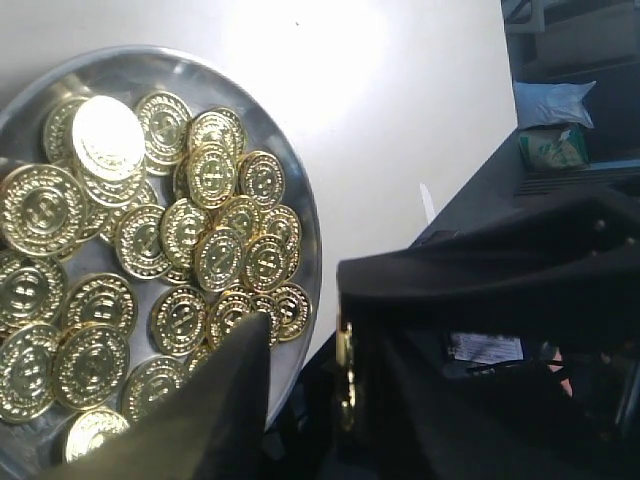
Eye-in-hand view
**Question:** Camera distance of the spot at [355, 343]? Roughly is fine. Say it as you would aloud.
**Answer:** Twelve centimetres.

**Question:** Depth estimate for the spot at [15, 143], please. Roughly is fine. Say it as you would aloud.
**Answer:** Eighteen centimetres.

**Question:** How far does the spot at [111, 200] lie from the point of view of this shot? Roughly is fine. Say it as you would aloud.
**Answer:** Twenty-one centimetres.

